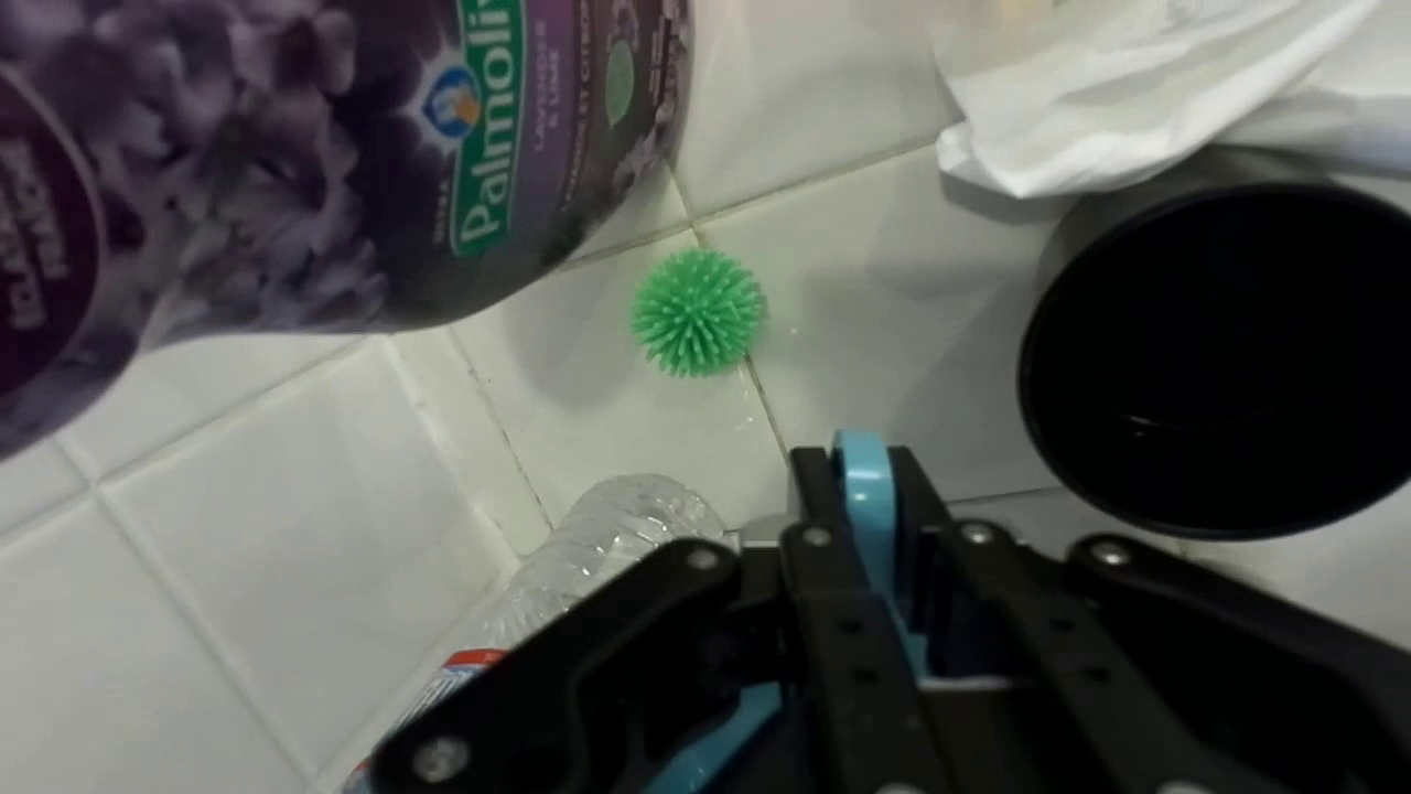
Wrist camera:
Input: How far is the black pot at [1223, 363] from the light blue cup at [868, 491] in meters?
Output: ~0.116 meters
Input: Measured side to side, is the green spiky ball at [697, 311] larger than 0.02 meters?
Output: Yes
